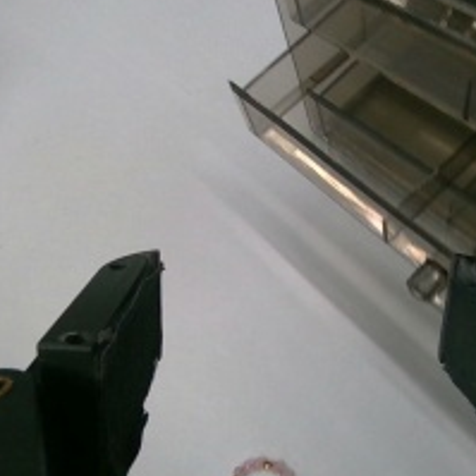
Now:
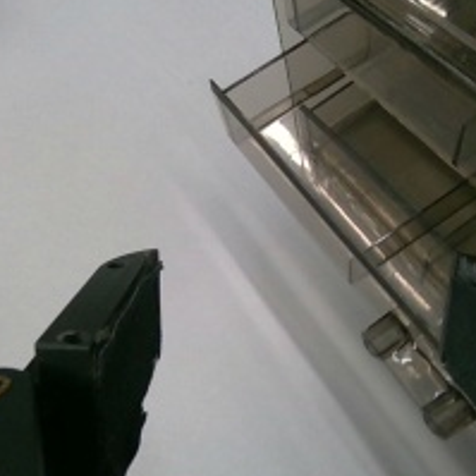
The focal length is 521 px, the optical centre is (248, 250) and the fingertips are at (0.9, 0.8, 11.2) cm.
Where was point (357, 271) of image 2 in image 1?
[390, 230]
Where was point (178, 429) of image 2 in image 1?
[245, 404]
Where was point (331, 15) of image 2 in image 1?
[330, 4]
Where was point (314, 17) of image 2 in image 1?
[315, 9]
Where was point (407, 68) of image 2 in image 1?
[408, 39]
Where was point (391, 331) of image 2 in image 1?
[432, 276]
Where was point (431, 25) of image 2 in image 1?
out of view
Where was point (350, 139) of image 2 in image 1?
[360, 115]
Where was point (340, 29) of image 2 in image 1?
[340, 16]
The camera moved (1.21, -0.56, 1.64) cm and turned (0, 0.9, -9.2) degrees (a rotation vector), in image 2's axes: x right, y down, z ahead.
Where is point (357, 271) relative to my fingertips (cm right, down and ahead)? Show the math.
Match in image 1: (390, 230)
Lens distortion: small
Without the rotation = (390, 230) rotated by (0, -0.9, 9.2) degrees = (383, 252)
Disparity in x = 383 − 357 = 26 px
Pixels from centre = 383 − 248 = 135 px
Depth = (focal length × move right − pixels from centre × move ahead) ÷ disparity = (521 × 1.21 − 135 × 1.64) ÷ 26 = (630.41 − 221.4) ÷ 26 = 409.01 ÷ 26 = 15.7 cm
Right of the camera = (x − centre x) × depth ÷ focal length = (357 − 248) × 15.7 ÷ 521 = 3.3 cm
Down from the camera = (y − centre y) × depth ÷ focal length = (271 − 250) × 15.7 ÷ 521 = 0.6 cm
Offset = (right, down, depth) − fingertips = (3.3, 0.6, 15.7) − (0.9, 0.8, 11.2) = (2.4, -0.2, 4.5) cm
Would closing now pinch that exact spot? no
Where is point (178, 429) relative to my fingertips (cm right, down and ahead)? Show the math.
Match in image 1: (245, 404)
Lens distortion: small
Without the rotation = (245, 404) rotated by (0, -0.9, 9.2) degrees = (212, 401)
Disparity in x = 212 − 178 = 34 px
Pixels from centre = 212 − 248 = -36 px
Depth = (focal length × move right − pixels from centre × move ahead) ÷ disparity = (521 × 1.21 − (-36) × 1.64) ÷ 34 = (630.41 − (-59.04)) ÷ 34 = 689.45 ÷ 34 = 20.3 cm
Right of the camera = (x − centre x) × depth ÷ focal length = (178 − 248) × 20.3 ÷ 521 = -2.7 cm
Down from the camera = (y − centre y) × depth ÷ focal length = (429 − 250) × 20.3 ÷ 521 = 7.0 cm
Offset = (right, down, depth) − fingertips = (-2.7, 7.0, 20.3) − (0.9, 0.8, 11.2) = (-3.6, 6.2, 9.1) cm
Would closing now pinch that exact spot? no
